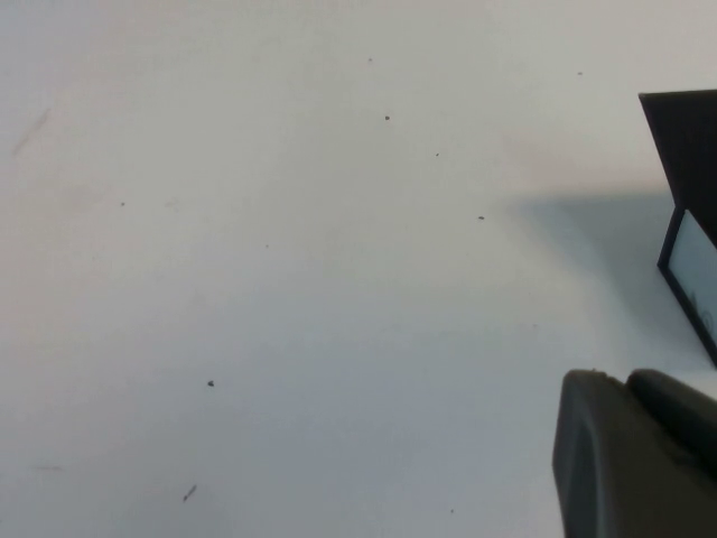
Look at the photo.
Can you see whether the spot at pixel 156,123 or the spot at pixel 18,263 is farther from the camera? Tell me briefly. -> The more distant is the spot at pixel 156,123.
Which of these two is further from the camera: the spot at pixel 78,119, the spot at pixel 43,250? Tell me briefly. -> The spot at pixel 78,119 lies farther out.
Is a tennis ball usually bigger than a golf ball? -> Yes, a tennis ball is bigger than a golf ball.
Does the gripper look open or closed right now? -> It looks closed, as the dark parts in the lower right corner sit right against each other, though only part of it is in view.
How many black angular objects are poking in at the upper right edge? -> Just one
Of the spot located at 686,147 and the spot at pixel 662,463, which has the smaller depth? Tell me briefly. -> The spot at pixel 662,463 sits closer.
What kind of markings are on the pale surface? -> It has small dark specks scattered across it and a few faint scuffs.
